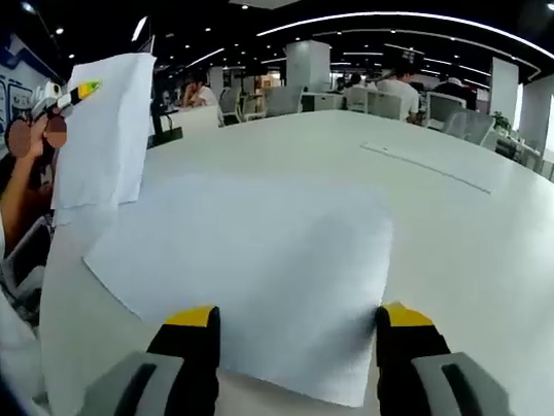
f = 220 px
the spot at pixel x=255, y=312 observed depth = 4.5 in.
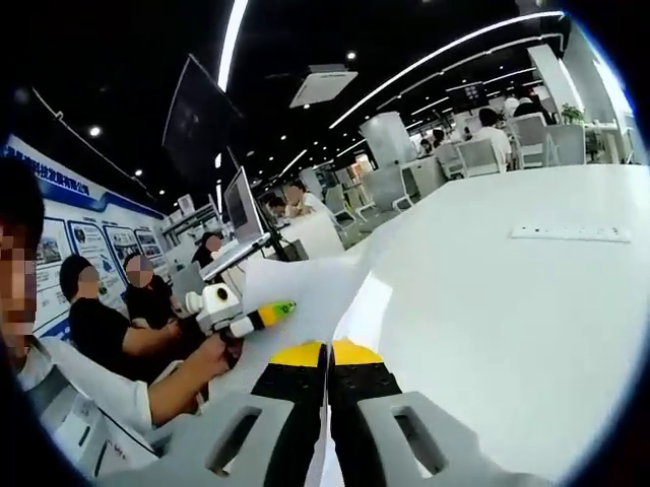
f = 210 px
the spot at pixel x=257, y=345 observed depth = 14.1 in.
